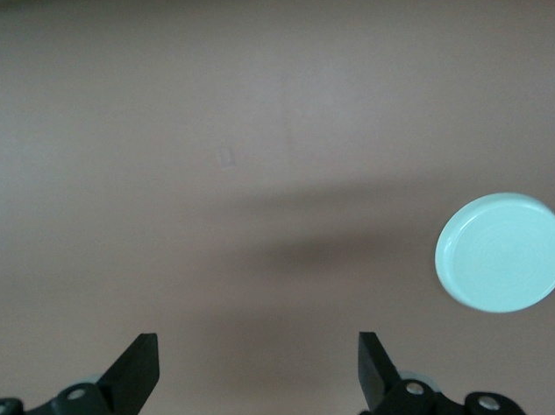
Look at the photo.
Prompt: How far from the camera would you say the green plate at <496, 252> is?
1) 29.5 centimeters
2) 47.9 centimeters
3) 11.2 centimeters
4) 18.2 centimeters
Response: 2

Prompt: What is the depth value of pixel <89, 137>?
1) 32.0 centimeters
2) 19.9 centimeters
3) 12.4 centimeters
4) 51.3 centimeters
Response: 4

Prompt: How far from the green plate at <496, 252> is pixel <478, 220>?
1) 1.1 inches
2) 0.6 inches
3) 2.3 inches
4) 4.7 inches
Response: 3

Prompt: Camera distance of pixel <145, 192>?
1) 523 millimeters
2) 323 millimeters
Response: 1

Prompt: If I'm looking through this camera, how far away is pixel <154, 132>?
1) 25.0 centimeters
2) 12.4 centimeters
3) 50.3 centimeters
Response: 3

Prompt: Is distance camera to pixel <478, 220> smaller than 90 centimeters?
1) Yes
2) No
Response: 1

